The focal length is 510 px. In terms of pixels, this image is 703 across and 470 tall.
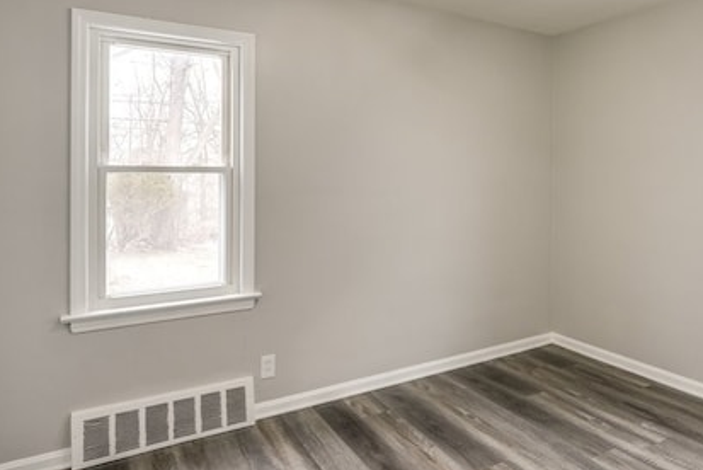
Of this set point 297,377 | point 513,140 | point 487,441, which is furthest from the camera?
point 513,140

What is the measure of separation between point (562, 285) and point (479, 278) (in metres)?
0.80

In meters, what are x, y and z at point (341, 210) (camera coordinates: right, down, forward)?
(-0.05, -0.16, 3.26)

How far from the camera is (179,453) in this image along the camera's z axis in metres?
2.81

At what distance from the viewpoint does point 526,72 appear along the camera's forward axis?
12.8 ft

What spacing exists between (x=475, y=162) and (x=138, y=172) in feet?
7.34

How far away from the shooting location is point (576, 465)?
8.11 feet

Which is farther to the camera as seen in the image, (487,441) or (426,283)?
(426,283)

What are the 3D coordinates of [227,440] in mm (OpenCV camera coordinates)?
(-639, 1077, 2919)

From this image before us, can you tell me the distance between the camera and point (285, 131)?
10.0 ft

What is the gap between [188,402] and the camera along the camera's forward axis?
2.93 meters

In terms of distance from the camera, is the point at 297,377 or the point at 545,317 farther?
the point at 545,317

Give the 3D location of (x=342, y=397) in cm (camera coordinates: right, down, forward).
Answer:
(-4, 101, 336)

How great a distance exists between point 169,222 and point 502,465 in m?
2.12

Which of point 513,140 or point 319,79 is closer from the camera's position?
point 319,79

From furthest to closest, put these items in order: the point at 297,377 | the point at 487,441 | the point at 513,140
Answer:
the point at 513,140
the point at 297,377
the point at 487,441

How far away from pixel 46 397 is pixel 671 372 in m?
3.60

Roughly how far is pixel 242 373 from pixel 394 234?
1253 millimetres

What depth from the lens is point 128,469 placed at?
2.69 metres

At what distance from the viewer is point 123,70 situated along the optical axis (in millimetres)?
2724

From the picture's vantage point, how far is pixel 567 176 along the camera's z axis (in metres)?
3.96

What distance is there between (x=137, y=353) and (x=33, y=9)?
5.64 feet

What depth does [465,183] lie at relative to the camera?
12.1ft
